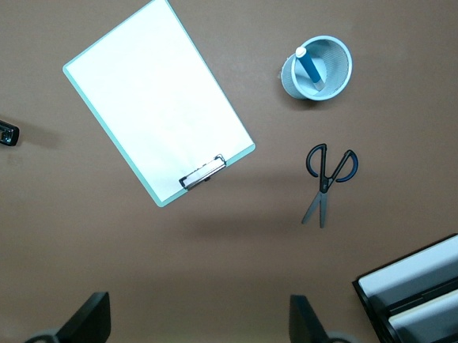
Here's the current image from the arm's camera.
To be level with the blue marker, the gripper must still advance 11.5 inches.
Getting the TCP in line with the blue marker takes 5.0 inches to the right and 8.6 inches up.
